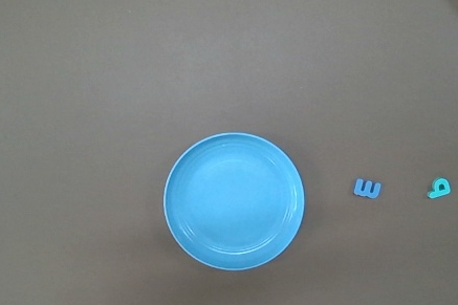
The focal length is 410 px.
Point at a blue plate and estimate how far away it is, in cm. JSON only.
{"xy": [233, 189], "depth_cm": 58.5}
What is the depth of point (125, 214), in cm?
59.5
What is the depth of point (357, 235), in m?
0.60
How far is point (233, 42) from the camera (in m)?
0.56
